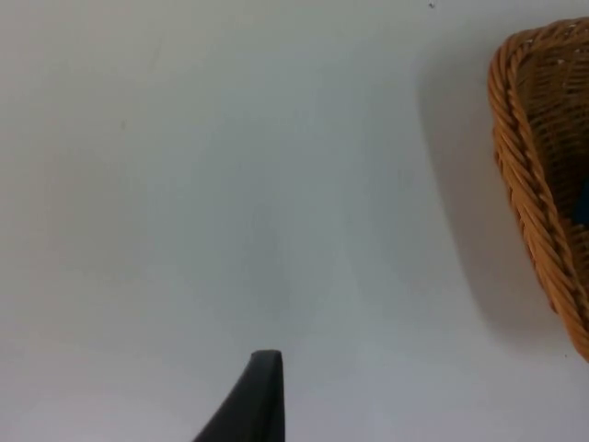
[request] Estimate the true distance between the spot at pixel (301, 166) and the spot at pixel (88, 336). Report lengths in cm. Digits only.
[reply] 15.9
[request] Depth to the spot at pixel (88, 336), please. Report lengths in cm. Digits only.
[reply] 32.3
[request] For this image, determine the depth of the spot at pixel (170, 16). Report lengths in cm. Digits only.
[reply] 36.0
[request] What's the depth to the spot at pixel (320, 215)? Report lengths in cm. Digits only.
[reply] 34.5
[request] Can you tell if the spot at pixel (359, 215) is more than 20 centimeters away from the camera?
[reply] yes
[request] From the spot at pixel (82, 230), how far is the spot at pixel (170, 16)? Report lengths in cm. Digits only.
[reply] 14.6
